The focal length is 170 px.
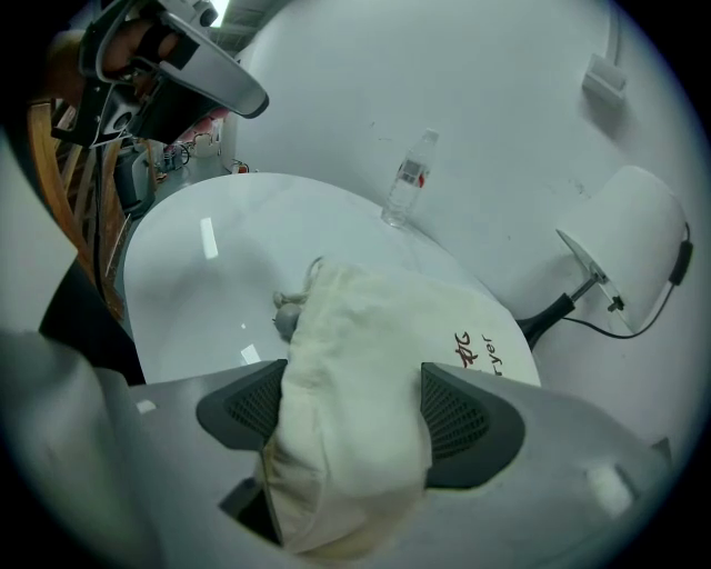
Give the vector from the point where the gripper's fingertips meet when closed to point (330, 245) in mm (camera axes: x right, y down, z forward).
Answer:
(-30, -113, 160)

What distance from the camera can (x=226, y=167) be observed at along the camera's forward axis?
7.460 ft

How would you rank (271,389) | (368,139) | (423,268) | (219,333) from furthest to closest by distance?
(368,139) → (423,268) → (219,333) → (271,389)

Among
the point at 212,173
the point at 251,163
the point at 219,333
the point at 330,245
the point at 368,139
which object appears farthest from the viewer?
the point at 212,173

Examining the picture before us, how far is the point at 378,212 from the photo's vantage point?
43.4cm

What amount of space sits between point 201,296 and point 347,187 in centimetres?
60.4

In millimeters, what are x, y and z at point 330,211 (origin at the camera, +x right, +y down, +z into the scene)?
(-50, -154, 352)

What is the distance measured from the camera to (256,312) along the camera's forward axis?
0.154 meters

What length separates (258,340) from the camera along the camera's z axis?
137 millimetres

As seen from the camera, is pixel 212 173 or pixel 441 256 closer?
pixel 441 256

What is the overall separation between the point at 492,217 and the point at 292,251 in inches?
16.69

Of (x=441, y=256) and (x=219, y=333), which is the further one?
(x=441, y=256)

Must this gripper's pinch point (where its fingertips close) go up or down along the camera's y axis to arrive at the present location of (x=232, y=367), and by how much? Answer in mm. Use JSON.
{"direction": "down", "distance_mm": 19}

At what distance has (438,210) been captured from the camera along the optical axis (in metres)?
0.393

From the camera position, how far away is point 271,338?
0.468ft

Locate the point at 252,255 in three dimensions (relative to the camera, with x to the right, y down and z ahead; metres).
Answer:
(-0.133, -0.036, 0.202)

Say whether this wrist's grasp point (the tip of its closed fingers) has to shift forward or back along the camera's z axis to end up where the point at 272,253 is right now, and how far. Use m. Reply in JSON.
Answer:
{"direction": "forward", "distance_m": 0.108}

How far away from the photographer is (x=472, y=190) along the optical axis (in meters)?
0.317

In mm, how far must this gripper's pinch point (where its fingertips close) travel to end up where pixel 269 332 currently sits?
82

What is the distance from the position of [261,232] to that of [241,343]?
0.175 m

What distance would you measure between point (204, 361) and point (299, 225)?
0.799 ft

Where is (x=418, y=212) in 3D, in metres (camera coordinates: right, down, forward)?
(0.183, -0.194, 0.436)

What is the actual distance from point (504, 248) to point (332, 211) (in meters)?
0.404

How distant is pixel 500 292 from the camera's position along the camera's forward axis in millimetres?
335

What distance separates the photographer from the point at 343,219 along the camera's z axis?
1.126 feet

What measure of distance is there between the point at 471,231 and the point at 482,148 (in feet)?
0.656

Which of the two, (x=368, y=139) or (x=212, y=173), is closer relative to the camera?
(x=368, y=139)
